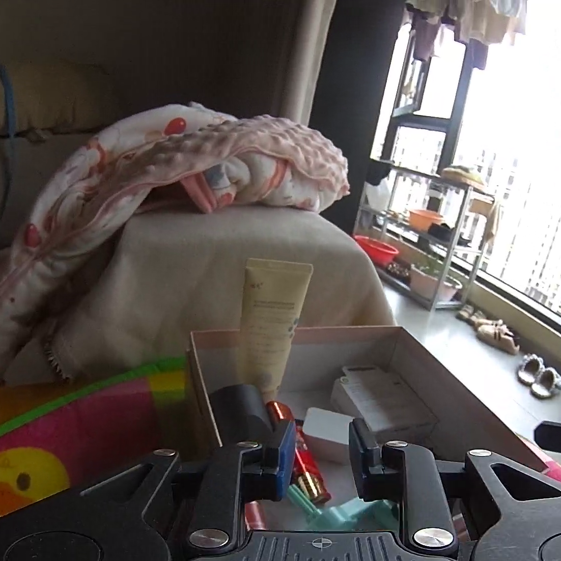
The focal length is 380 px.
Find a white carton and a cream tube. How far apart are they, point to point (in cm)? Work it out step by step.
White carton: pixel (381, 401), depth ≈ 31.7 cm
Cream tube: pixel (273, 315), depth ≈ 26.2 cm
Offset in the image plane ≈ 10.9 cm
Depth offset = 31.7 - 26.2 = 5.5 cm
Distance = sqrt(offset in the image plane^2 + depth offset^2) = sqrt(10.9^2 + 5.5^2) = 12.2 cm
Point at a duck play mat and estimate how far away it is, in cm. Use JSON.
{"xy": [14, 478], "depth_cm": 18.3}
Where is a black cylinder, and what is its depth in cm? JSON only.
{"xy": [240, 412], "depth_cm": 24.6}
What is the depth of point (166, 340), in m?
0.334
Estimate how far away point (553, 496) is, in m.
0.070
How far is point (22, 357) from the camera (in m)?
0.287
